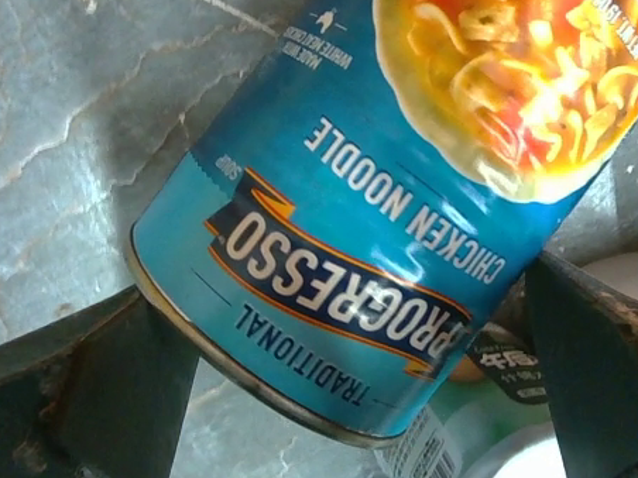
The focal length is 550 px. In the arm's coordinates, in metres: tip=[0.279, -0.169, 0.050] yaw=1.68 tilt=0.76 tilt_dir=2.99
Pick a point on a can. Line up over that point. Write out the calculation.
Can: at (354, 215)
Going straight down, the gripper lands at: (365, 260)
Error right in the image ≈ -0.014 m
Error up in the image ≈ 0.023 m
Image right, in the arm's axes = (cos(yaw), sin(yaw)) = (cos(1.68), sin(1.68)) = (-0.109, 0.994)
Image up, in the arm's axes = (-sin(yaw), cos(yaw)) = (-0.994, -0.109)
Move = error right * image right + error up * image up = -0.014 * (-0.109, 0.994) + 0.023 * (-0.994, -0.109) = (-0.021, -0.016) m
New position = tip + move = (0.279, -0.169) + (-0.021, -0.016) = (0.258, -0.185) m
Distance to move = sqrt((-0.021)^2 + (-0.016)^2) = 0.026 m
Lined up before moving (within 0.02 m)? 0.026 >= 0.02, so no
